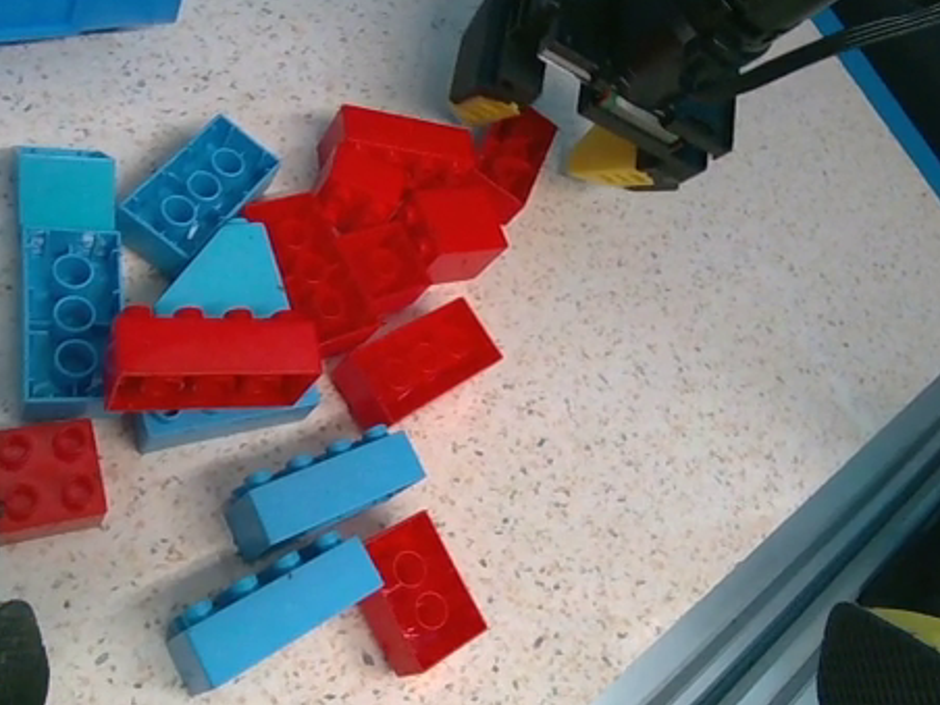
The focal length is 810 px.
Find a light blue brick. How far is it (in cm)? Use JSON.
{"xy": [173, 215], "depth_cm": 30.8}
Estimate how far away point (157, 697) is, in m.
0.252
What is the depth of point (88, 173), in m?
0.284
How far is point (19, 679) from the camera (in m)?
0.089
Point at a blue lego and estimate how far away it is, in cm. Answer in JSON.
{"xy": [233, 631], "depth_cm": 24.1}
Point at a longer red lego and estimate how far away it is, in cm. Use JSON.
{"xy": [186, 360], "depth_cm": 24.2}
